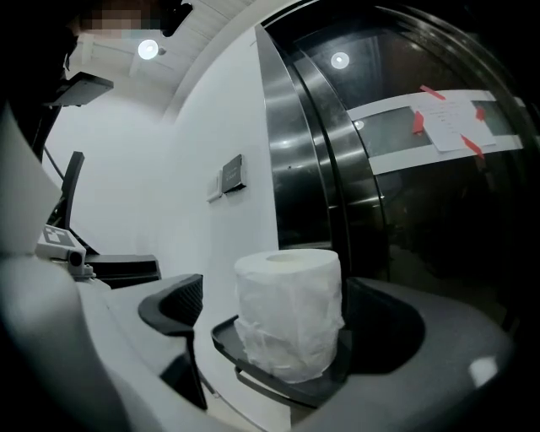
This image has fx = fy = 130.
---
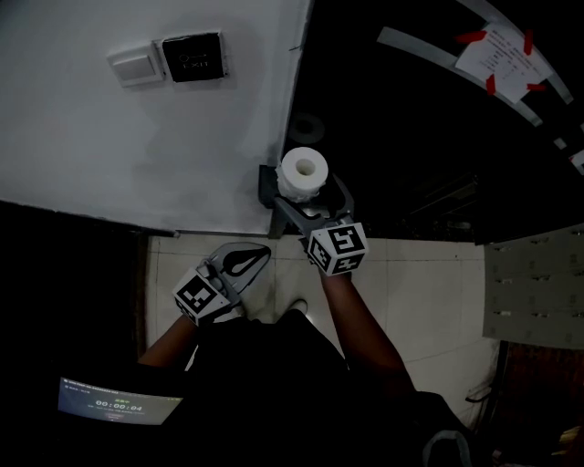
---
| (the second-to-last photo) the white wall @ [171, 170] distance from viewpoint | 80.6 centimeters |
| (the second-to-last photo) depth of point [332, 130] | 34.0 centimeters |
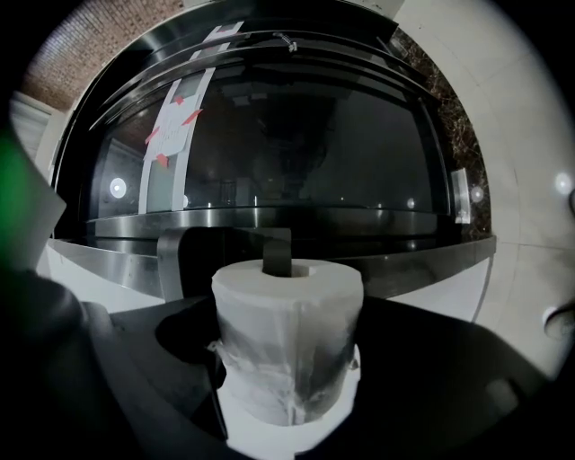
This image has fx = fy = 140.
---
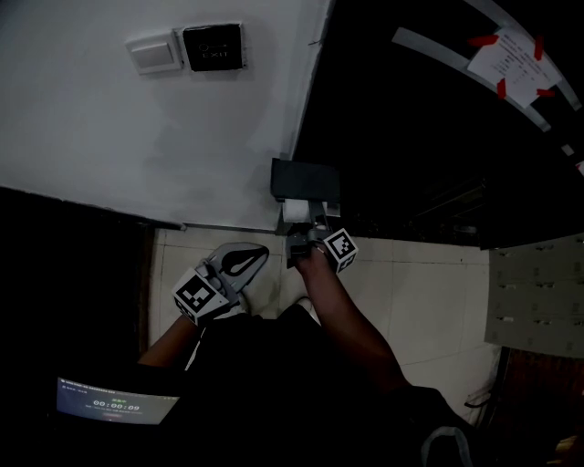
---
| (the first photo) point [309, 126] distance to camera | 16.7 centimeters |
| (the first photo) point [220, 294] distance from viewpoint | 33.5 centimeters |
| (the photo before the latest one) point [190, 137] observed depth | 37.7 centimeters |
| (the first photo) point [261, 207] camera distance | 27.0 centimeters |
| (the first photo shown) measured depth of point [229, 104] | 43.8 centimeters |
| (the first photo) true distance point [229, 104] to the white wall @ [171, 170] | 70.1 centimeters |
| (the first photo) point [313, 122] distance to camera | 37.0 centimeters |
